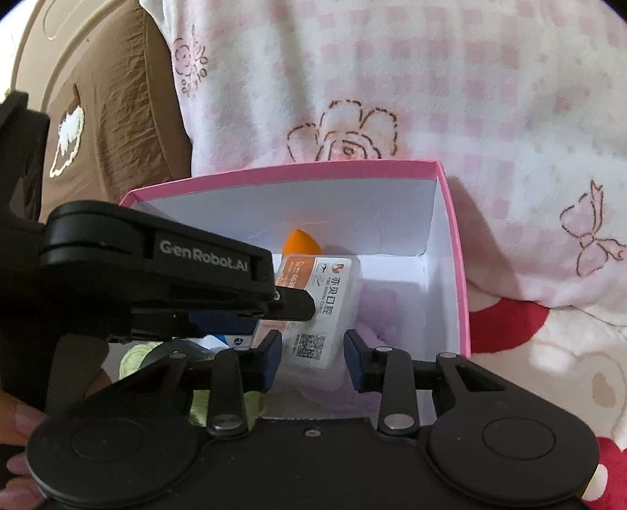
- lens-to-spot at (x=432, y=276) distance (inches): 8
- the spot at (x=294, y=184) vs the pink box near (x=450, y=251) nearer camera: pink box near (x=450, y=251)
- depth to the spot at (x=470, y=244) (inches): 8
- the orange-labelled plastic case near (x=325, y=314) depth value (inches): 7
